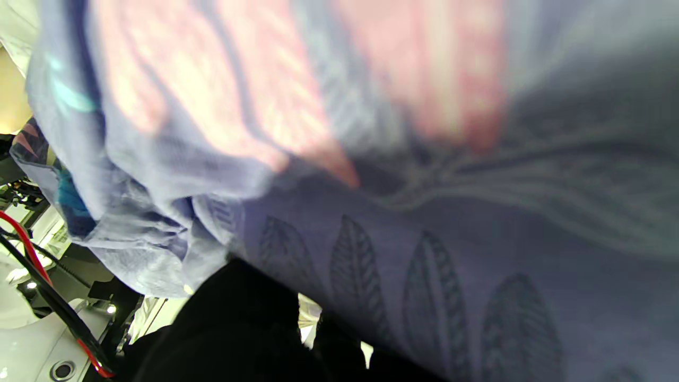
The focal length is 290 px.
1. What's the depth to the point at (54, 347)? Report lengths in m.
Somewhere near 0.183 m.
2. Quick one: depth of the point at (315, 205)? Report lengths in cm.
Around 7.1 cm.
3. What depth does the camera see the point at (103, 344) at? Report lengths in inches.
About 8.0 in.
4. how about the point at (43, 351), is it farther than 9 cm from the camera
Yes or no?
Yes.
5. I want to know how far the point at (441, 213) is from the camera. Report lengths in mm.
Around 62 mm.
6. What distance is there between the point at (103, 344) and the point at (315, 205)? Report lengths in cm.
Roughly 23.0 cm.
